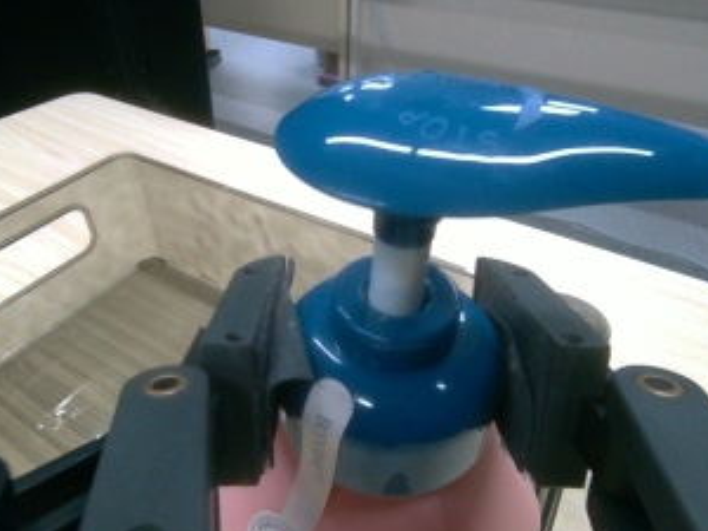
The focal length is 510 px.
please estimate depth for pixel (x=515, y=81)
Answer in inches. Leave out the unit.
55
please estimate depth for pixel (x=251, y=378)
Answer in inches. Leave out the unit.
3
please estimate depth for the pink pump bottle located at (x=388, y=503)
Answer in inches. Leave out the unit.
3
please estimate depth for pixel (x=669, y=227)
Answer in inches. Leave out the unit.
60
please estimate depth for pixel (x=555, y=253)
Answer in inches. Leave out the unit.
14
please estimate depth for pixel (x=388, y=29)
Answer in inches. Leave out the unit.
57
